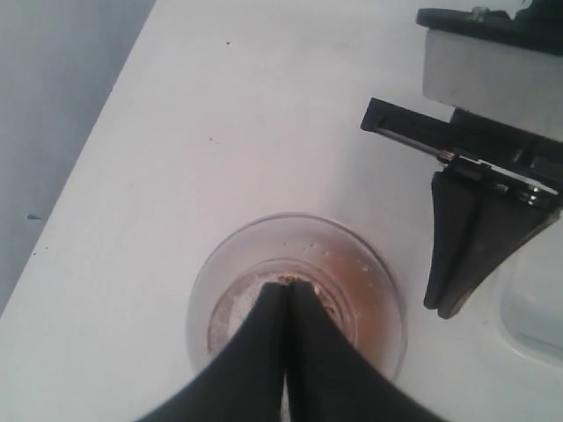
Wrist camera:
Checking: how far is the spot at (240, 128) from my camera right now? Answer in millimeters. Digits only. 418
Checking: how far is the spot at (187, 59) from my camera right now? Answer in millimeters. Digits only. 470
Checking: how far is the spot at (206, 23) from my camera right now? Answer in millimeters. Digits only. 478
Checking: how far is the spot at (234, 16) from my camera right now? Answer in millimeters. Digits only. 468
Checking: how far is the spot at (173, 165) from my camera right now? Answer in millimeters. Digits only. 429
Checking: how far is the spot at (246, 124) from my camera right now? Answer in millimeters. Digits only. 417
